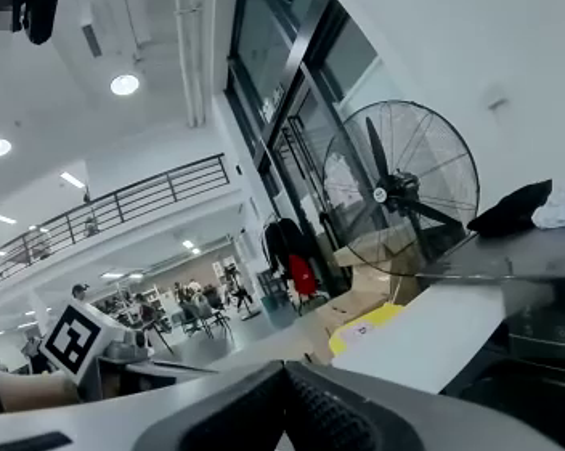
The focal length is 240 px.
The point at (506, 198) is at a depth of 0.52 metres.
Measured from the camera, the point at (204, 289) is 4.96 metres away.
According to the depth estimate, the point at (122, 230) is 5.05 metres from the camera.
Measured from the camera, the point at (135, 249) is 5.11 metres away.
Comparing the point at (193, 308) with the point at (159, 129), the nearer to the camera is the point at (193, 308).
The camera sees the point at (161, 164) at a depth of 5.45 metres.
